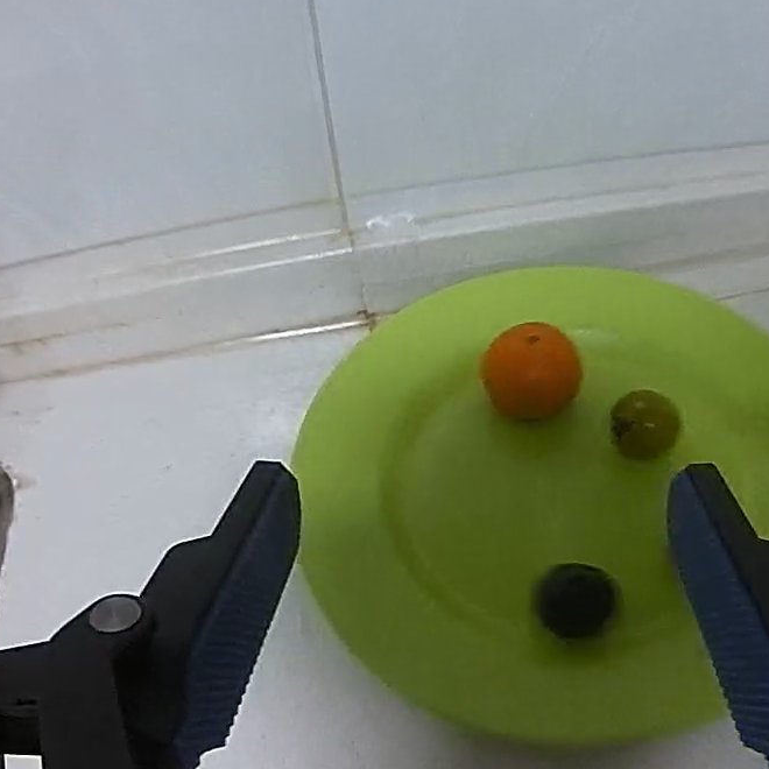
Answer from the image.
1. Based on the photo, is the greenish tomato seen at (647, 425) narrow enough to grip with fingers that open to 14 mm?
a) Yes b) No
b)
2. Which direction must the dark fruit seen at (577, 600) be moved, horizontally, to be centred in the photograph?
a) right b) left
b)
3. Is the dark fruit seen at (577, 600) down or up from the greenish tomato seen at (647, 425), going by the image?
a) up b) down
b)
